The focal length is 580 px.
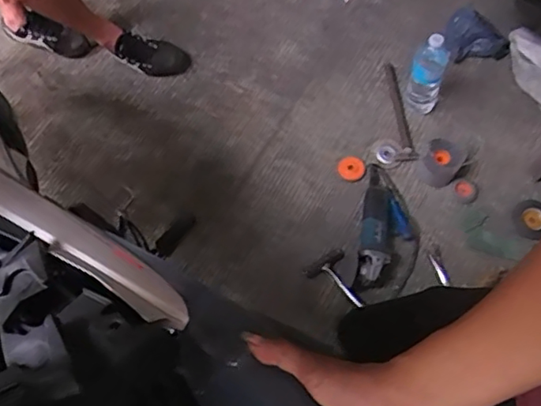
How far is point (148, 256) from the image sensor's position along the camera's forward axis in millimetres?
661

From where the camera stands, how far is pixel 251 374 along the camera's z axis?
0.491 meters

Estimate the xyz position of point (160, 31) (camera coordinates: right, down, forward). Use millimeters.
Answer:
(-320, -503, 1703)

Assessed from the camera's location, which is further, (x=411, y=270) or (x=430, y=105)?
(x=430, y=105)

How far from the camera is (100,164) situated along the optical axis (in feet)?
4.991

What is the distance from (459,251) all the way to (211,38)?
0.903m

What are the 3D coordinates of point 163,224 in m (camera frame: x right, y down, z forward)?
(-0.267, 0.054, 1.459)

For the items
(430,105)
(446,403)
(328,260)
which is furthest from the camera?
(430,105)

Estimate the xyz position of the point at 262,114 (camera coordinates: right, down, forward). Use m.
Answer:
(-0.021, -0.239, 1.551)

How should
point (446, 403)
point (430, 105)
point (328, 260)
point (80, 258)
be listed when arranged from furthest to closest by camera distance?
1. point (430, 105)
2. point (328, 260)
3. point (80, 258)
4. point (446, 403)

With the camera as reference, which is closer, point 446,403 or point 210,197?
point 446,403

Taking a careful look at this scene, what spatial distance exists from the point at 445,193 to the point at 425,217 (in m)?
0.082

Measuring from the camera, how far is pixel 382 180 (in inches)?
56.26

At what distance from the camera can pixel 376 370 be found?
0.423 m

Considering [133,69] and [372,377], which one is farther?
[133,69]

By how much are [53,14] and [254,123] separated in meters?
0.621

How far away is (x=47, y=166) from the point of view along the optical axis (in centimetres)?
154.2

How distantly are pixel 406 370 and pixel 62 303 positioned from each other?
1.285 ft

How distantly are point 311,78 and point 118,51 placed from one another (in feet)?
1.793

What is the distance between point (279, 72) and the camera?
5.207ft

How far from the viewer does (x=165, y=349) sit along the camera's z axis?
1.631 ft

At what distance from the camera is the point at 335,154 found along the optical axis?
1471mm

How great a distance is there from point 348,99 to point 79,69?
30.01 inches
